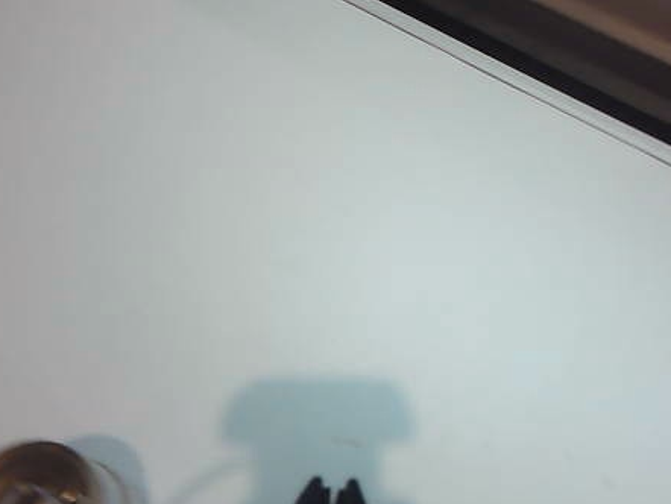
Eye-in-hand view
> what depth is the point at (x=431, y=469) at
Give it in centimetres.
33.8 cm
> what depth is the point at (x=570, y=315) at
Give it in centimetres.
37.3 cm
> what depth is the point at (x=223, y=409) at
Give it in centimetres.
35.7 cm
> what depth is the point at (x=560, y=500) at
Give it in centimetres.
32.8 cm
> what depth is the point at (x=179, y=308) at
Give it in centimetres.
38.4 cm
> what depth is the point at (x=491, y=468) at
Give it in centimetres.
33.7 cm
